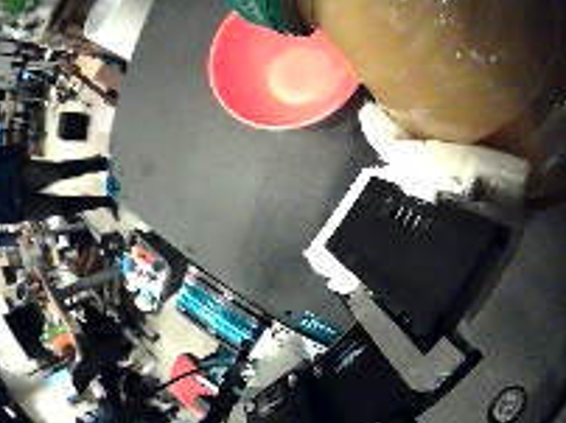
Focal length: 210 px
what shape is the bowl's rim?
Round
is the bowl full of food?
No, it looks empty
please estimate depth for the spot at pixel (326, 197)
29.6 centimeters.
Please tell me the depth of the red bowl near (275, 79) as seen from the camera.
27.6 centimeters.
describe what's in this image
A wrist camera view of a dark grey table with a pinkish-red bowl, a blurry brownish object close to the lens, black and white gripper hardware, and a cluttered room with a person's legs in the background.
